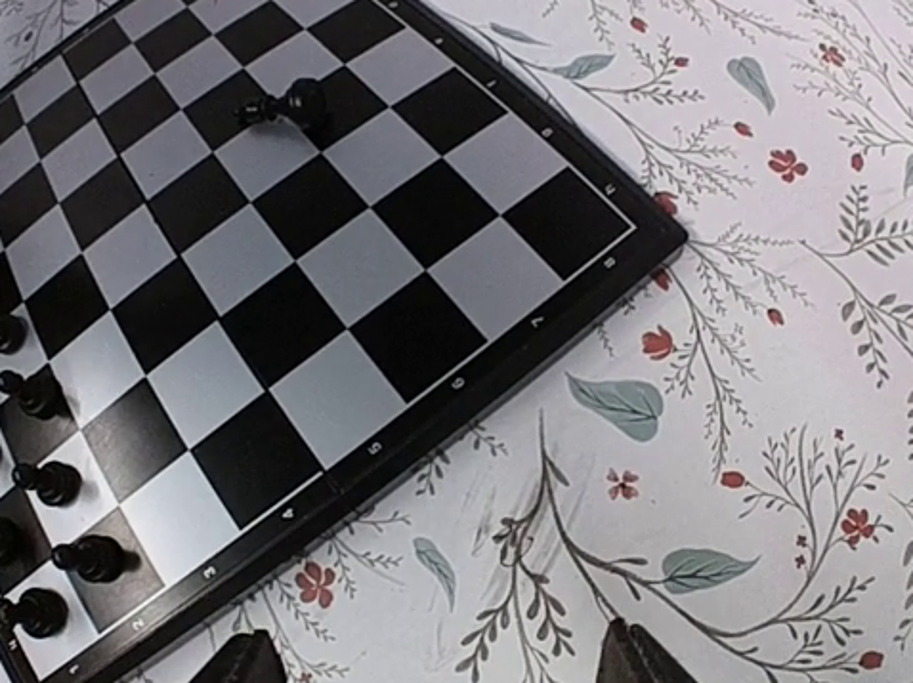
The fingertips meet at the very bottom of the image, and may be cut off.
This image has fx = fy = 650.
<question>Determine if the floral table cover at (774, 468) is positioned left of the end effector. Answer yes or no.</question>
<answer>no</answer>
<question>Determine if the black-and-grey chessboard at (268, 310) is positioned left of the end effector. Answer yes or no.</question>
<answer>yes</answer>
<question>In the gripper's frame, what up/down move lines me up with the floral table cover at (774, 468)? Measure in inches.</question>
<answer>It's 1.4 in down.</answer>
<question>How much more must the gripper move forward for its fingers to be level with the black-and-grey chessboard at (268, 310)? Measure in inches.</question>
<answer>Approx. 5.2 in.</answer>
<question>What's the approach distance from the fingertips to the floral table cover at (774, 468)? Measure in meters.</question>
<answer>Around 0.091 m forward.</answer>
